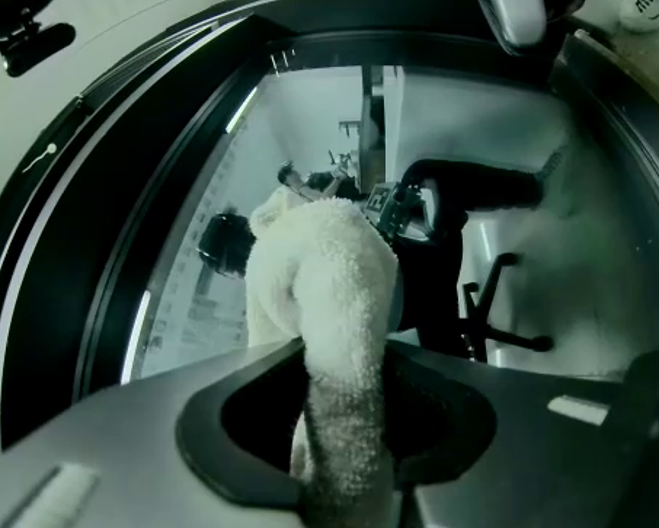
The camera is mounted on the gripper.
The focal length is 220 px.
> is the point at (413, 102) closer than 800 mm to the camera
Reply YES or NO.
YES
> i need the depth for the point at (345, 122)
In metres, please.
1.585 m
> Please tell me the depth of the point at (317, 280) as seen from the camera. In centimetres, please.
8.3 cm
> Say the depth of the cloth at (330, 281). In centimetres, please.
8.1 cm
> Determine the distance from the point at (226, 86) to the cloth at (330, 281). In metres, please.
0.445 m
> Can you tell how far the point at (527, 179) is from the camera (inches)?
19.0 in
